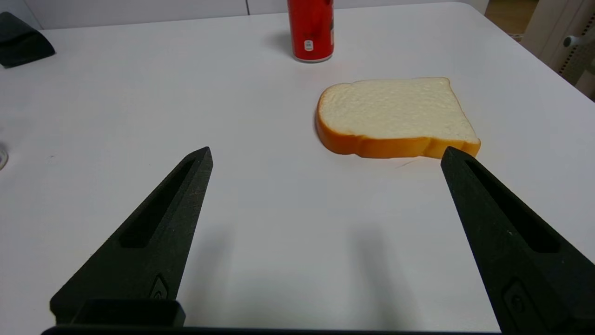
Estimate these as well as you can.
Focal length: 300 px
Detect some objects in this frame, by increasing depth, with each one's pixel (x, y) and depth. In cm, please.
1. bread slice: [422, 116], 27.1 cm
2. red can: [311, 22], 36.5 cm

